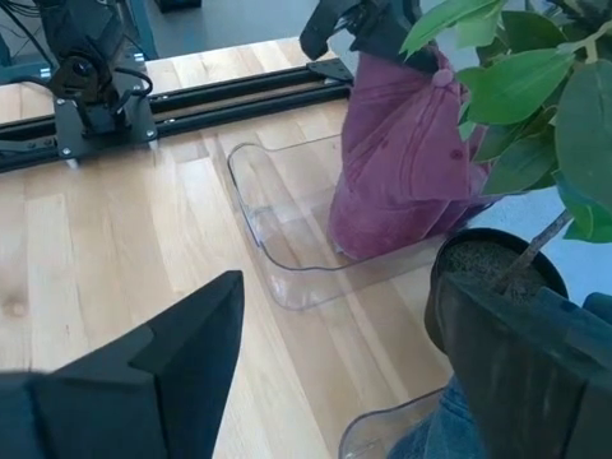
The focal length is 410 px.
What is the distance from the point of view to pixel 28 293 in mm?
439

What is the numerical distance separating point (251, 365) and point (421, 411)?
0.558 feet

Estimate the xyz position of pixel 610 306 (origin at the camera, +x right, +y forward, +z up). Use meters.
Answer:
(0.221, 0.298, -0.056)

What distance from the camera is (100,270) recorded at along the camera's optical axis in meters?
0.46

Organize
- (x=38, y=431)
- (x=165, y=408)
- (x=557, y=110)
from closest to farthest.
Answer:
(x=38, y=431) < (x=165, y=408) < (x=557, y=110)

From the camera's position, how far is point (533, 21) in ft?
0.50

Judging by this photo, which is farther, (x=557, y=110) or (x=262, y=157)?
(x=262, y=157)

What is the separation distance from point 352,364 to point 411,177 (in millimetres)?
196

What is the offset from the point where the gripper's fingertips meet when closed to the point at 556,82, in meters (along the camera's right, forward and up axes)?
(0.075, 0.031, 0.069)

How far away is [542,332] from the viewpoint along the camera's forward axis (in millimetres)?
72

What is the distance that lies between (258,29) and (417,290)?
2.08 meters

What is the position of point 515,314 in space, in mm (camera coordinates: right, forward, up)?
(41, 80, -16)

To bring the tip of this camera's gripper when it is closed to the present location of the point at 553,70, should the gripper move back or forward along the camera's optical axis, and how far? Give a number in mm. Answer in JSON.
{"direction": "forward", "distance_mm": 32}

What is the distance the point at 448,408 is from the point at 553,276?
7.79 inches

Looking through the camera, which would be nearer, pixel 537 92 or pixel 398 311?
pixel 537 92

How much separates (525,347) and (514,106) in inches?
4.27

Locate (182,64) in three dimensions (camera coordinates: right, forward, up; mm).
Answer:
(-205, 687, 275)

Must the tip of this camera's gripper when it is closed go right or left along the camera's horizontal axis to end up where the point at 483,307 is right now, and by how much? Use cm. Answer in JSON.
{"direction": "right", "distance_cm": 2.7}

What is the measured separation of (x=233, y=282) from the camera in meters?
0.09

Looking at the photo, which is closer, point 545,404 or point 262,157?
point 545,404

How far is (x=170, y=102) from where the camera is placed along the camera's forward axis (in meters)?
0.61

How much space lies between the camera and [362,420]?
38.8 cm

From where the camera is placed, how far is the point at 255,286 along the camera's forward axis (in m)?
0.46

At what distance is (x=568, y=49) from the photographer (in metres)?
0.14

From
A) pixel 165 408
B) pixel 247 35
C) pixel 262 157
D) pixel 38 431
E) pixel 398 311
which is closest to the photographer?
pixel 38 431

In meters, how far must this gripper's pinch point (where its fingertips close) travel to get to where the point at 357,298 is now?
0.36

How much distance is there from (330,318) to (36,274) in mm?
328
